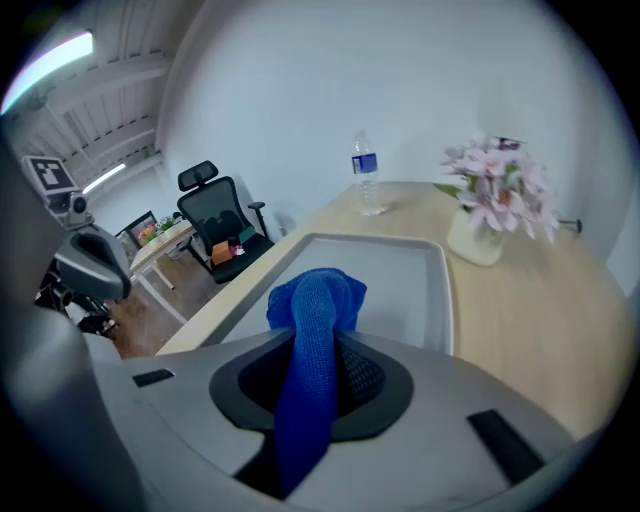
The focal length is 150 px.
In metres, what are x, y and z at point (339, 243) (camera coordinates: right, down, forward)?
(0.045, -0.023, 0.297)

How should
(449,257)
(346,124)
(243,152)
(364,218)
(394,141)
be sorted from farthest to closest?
(243,152), (346,124), (394,141), (364,218), (449,257)

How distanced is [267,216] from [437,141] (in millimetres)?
1366

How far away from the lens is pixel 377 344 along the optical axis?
0.237ft

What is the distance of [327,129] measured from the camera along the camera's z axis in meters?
0.668

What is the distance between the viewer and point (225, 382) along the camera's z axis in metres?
0.039

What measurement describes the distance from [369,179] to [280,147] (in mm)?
847

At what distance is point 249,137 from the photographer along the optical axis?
940 millimetres

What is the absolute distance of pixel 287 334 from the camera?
3.50 inches

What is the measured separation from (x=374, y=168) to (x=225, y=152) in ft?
5.042

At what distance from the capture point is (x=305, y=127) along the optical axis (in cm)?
71.4

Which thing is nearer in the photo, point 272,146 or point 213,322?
point 213,322

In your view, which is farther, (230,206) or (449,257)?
(230,206)

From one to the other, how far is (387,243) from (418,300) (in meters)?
0.120

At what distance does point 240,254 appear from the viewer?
3.529 feet

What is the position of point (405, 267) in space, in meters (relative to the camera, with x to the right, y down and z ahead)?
(0.132, 0.019, 0.206)

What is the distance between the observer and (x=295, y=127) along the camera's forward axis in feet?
2.435
